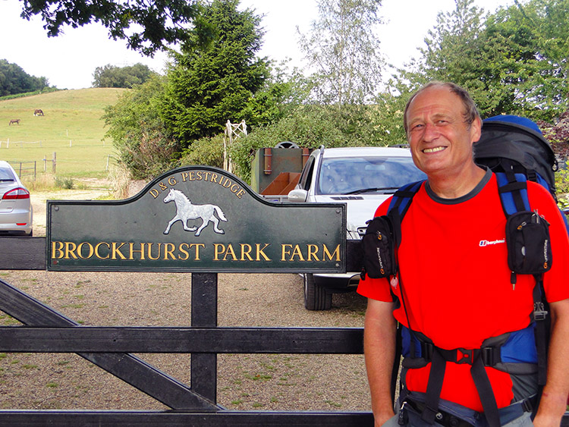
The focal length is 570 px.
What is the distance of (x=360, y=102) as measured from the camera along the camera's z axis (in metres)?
25.9

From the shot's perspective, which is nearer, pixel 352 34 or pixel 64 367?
pixel 64 367

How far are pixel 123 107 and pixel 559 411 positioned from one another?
156 feet

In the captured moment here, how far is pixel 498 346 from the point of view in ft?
5.86

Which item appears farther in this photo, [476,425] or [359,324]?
[359,324]

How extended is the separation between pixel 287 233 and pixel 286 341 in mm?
471

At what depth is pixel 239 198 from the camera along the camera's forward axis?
2.53 metres

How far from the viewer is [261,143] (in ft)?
58.6

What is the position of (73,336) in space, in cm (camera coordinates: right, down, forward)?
(-92, 54, 247)

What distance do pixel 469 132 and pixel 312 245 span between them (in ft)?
2.87

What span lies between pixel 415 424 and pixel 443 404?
0.13 meters

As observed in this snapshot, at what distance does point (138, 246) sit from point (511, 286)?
5.08 feet

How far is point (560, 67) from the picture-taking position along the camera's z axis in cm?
2641

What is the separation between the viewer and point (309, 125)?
17859mm

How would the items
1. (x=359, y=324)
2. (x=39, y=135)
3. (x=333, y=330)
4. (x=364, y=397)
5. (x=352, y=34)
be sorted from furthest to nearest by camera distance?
(x=39, y=135), (x=352, y=34), (x=359, y=324), (x=364, y=397), (x=333, y=330)

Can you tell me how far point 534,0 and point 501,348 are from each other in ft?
108

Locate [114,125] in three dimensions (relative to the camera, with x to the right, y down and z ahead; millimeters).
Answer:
(-13866, -7196, 46250)

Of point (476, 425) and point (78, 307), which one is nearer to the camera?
point (476, 425)

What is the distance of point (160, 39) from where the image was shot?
9.62 metres

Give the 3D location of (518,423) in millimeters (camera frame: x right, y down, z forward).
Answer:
(723, 650, 1748)

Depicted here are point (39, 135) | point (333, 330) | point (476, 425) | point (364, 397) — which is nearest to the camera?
point (476, 425)

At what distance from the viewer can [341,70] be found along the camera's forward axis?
2684cm

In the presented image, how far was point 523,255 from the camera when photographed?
171cm
